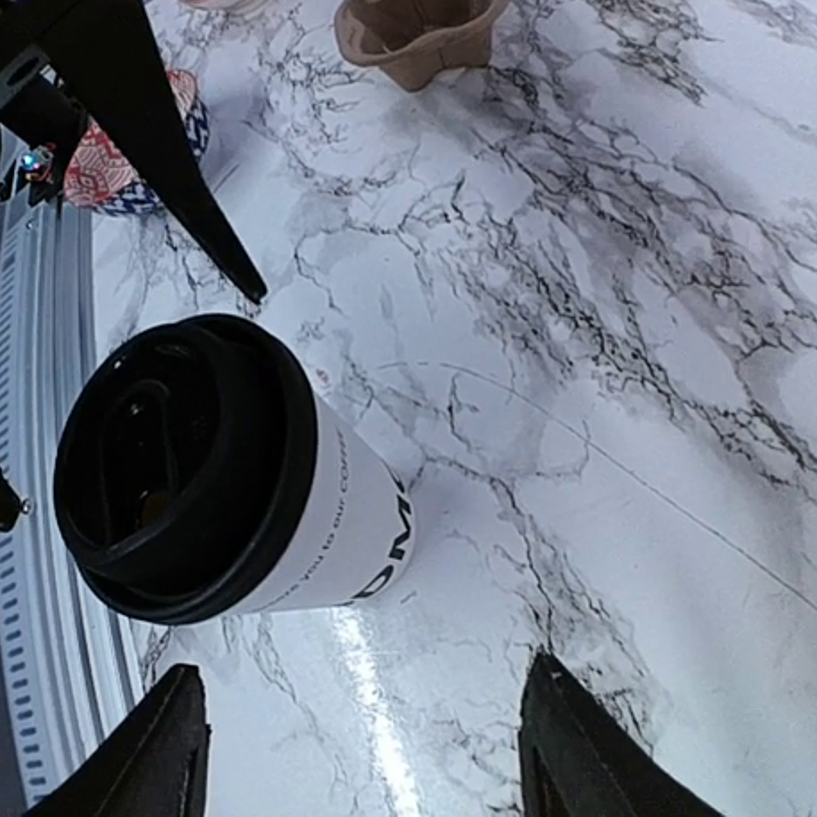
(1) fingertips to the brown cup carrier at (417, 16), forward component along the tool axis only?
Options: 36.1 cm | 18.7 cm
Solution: 36.1 cm
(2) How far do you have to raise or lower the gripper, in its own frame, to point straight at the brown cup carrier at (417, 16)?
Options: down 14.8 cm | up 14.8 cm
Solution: up 14.8 cm
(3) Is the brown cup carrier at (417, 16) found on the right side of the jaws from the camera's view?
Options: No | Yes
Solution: Yes
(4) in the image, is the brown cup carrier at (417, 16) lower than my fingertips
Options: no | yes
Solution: no
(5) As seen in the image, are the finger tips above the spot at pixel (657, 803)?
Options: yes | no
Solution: yes
